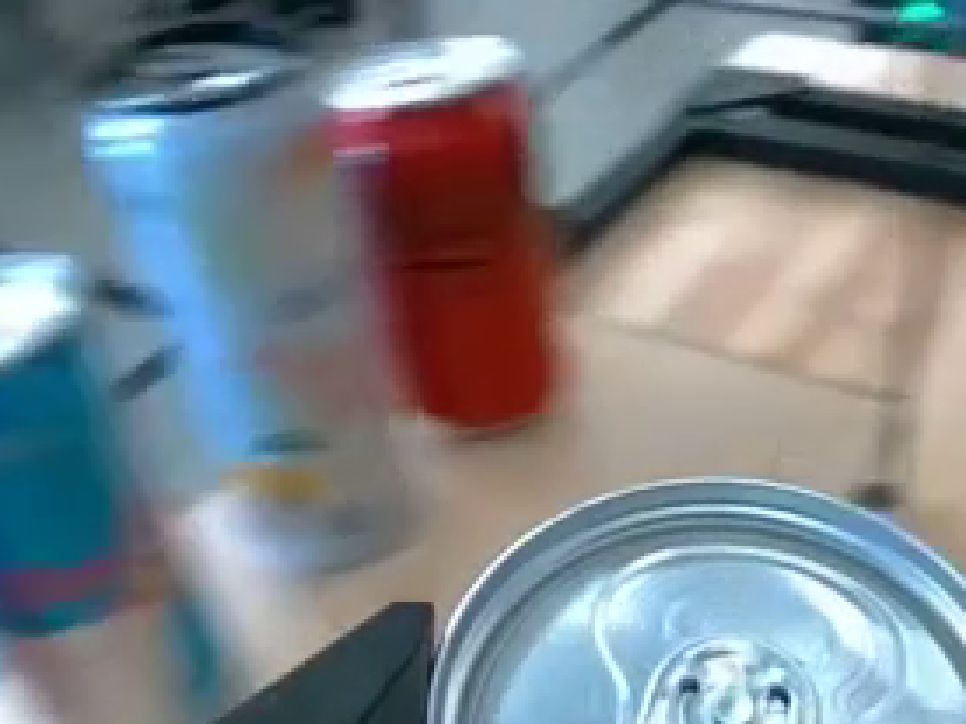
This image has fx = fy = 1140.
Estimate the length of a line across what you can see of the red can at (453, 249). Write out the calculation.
Actual span ≈ 12.6 cm
Edge pixels: (417, 43), (485, 428)
Span in pixels = √((485 - 417)² + (428 - 43)²) = 391 px
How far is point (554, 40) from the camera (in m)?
3.160
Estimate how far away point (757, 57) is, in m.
0.757
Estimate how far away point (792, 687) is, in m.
0.103
